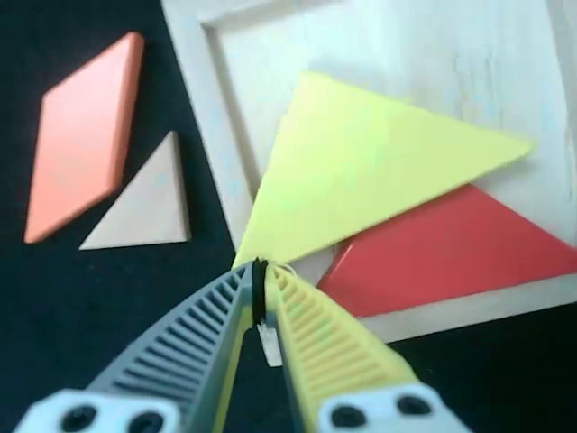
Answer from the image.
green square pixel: no green square in this image
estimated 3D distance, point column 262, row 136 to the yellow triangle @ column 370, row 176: 36mm
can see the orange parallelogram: Y
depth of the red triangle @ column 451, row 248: 125mm
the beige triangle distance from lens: 126mm
